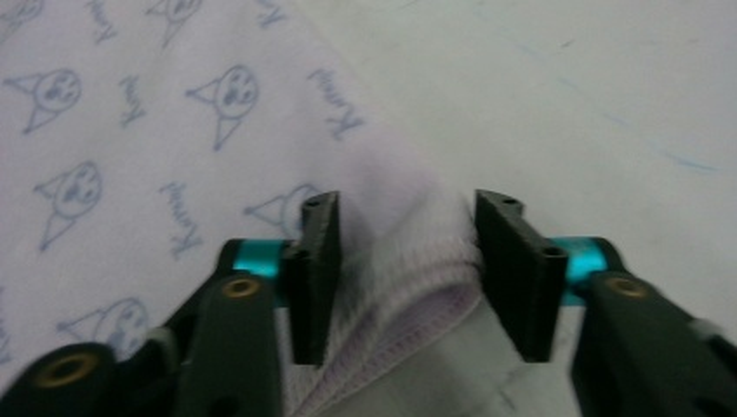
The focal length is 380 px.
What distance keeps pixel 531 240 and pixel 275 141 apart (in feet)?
0.28

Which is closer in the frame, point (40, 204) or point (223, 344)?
point (223, 344)

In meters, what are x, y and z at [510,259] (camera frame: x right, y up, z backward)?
(0.030, -0.011, -0.080)

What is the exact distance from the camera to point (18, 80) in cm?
17.1

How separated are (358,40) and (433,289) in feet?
0.36

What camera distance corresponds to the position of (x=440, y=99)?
13.7 centimetres

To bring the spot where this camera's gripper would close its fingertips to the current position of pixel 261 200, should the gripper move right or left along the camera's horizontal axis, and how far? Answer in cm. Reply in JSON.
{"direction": "left", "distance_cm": 4.2}

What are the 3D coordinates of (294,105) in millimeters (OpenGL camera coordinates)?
(-25, 35, -128)

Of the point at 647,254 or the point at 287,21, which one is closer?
the point at 647,254

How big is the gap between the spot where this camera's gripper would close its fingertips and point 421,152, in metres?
0.03

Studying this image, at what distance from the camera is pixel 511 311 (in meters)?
0.08

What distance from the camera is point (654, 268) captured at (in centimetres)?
10.6

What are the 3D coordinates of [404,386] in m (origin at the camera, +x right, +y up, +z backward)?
(0.009, -0.042, -0.089)

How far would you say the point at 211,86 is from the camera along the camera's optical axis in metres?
0.14

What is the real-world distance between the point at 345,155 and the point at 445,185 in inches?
1.22

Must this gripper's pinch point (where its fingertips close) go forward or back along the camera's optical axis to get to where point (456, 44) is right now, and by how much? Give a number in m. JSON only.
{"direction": "forward", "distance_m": 0.033}

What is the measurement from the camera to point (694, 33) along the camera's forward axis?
13.5 centimetres

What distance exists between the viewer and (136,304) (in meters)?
0.11

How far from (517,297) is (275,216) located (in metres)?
0.07

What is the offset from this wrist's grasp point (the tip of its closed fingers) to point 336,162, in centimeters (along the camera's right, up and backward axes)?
(-1.8, 2.2, -0.1)

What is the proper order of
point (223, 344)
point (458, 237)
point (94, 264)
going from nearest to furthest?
point (223, 344) < point (458, 237) < point (94, 264)

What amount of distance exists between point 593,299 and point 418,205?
4.6 cm

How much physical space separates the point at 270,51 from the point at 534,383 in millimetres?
139

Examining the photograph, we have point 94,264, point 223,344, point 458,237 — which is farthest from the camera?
point 94,264

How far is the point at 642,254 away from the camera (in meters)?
0.11

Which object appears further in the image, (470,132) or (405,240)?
(470,132)

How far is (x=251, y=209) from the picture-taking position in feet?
0.39
